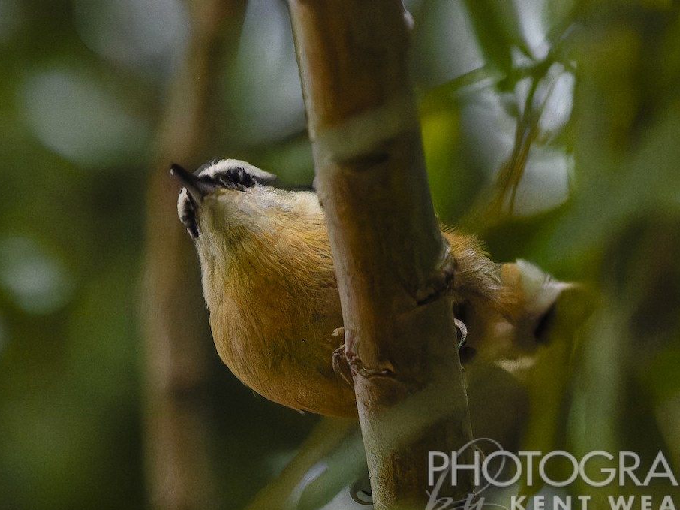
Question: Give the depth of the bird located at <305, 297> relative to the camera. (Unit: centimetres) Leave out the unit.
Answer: 25.9

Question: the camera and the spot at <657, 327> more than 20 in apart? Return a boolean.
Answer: False

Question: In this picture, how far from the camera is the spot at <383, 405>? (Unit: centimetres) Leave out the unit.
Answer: 21.5

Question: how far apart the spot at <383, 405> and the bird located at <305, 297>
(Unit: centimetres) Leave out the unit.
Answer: 5.1

